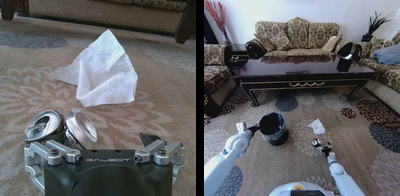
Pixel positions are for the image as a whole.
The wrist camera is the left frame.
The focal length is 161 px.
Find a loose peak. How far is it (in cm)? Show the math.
Location: (102, 71)
Edge pixels: (77, 98), (128, 58)
Span in the image = sqrt((128 - 77)^2 + (98 - 58)^2) = 65 px
Real span: about 12.9 cm
Depth = focal length * real span / span in the image = 161 * 12.9 / 65 = 32.0 cm
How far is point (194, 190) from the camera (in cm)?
19.0
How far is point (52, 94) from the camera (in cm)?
34.8
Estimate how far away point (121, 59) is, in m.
0.32
